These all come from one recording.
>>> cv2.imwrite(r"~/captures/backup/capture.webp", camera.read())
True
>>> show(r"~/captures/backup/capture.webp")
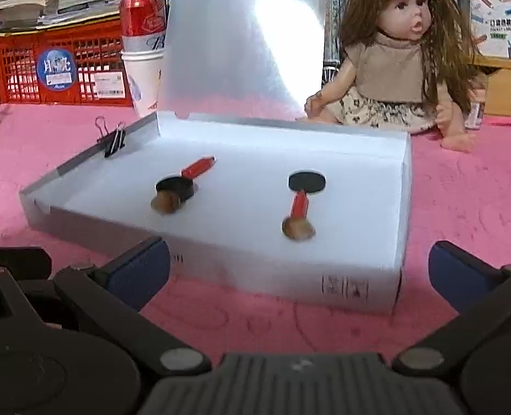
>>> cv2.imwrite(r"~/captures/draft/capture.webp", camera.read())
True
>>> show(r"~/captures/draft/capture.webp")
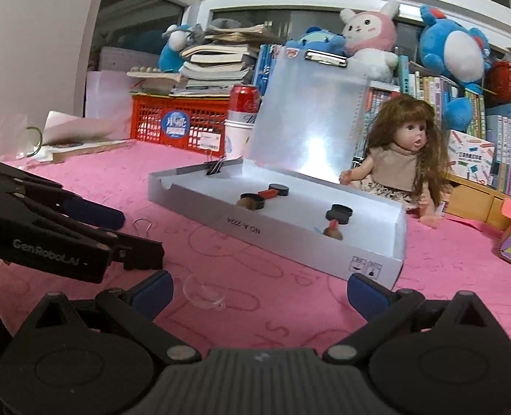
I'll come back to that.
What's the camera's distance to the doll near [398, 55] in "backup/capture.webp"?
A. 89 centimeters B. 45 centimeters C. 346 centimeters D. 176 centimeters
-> B. 45 centimeters
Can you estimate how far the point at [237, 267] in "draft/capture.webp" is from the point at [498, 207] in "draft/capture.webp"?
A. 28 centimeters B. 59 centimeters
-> B. 59 centimeters
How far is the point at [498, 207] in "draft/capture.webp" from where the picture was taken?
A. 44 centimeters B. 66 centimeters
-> A. 44 centimeters
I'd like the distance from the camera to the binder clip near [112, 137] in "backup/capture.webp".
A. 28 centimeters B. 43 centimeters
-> B. 43 centimeters
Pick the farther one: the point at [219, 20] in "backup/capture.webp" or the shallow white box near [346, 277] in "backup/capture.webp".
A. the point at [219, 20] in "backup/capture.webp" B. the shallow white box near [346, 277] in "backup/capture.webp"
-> A. the point at [219, 20] in "backup/capture.webp"
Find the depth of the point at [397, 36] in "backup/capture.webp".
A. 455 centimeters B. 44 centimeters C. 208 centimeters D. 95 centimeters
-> B. 44 centimeters
